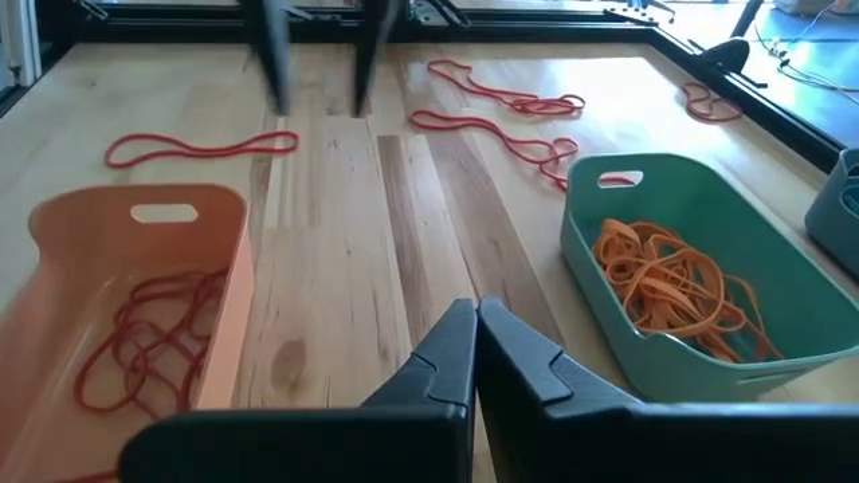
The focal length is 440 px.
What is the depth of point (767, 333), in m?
0.24
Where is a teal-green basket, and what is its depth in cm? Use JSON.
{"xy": [681, 199], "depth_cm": 29.8}
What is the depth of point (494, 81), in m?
0.49
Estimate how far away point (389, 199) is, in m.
0.33
